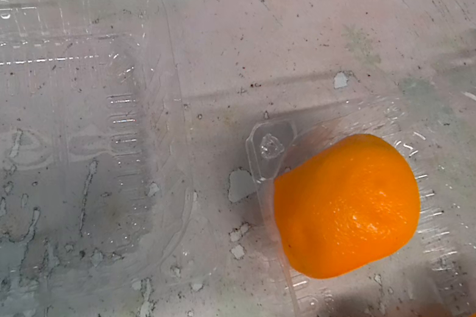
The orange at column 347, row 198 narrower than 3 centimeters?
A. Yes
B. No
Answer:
B
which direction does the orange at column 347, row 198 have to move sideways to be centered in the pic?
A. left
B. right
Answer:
A
